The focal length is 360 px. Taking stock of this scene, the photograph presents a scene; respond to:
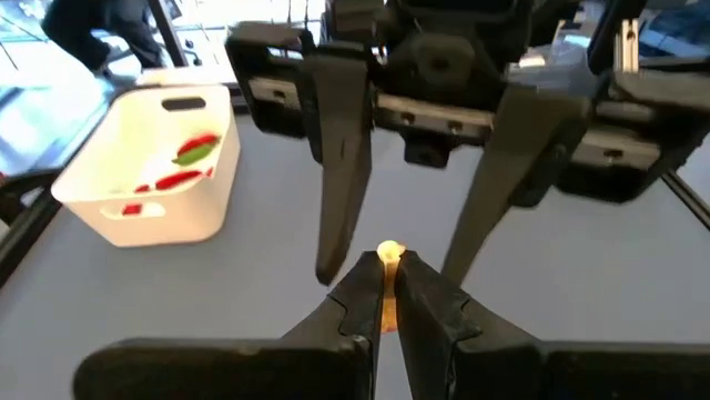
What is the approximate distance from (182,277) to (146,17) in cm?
236.1

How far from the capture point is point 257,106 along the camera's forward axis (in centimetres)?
17.6

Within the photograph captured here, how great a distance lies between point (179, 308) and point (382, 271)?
0.306m

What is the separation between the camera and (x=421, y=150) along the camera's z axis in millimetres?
172

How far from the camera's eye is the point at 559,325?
306 mm

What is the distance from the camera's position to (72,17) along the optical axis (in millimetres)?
2031

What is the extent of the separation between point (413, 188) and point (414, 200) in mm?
20

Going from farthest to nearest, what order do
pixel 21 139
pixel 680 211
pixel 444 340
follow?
1. pixel 21 139
2. pixel 680 211
3. pixel 444 340

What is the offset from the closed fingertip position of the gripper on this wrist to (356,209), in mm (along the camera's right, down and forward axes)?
(-11, -17, 26)

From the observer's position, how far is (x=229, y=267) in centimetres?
36.0

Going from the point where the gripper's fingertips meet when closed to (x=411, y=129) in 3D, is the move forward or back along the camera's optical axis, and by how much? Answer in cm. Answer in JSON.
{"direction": "forward", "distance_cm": 5.5}

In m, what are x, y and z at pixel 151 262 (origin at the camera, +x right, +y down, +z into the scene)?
(-0.213, 0.061, 0.367)

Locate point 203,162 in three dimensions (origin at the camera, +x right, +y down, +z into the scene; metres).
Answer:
(-0.199, -0.053, 0.461)

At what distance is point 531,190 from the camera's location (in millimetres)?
149

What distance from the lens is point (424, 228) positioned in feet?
1.259

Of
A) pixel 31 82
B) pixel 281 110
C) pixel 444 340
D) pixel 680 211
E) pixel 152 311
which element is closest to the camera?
pixel 444 340

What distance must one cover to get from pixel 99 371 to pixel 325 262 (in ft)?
0.296

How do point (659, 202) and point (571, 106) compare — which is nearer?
point (571, 106)

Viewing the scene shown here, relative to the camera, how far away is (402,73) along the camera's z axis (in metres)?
0.151

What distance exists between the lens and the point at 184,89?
46.6 cm

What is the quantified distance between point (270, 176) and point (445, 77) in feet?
1.116

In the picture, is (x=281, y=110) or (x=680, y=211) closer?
(x=281, y=110)

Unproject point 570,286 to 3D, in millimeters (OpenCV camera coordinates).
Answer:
(197, 76, 331)

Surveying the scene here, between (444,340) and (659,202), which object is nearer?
(444,340)

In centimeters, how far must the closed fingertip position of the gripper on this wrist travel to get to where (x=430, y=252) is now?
26.3

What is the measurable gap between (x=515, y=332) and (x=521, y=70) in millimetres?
546

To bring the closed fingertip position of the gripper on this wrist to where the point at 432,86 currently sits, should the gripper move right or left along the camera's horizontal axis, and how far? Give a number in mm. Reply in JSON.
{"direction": "right", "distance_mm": 21}
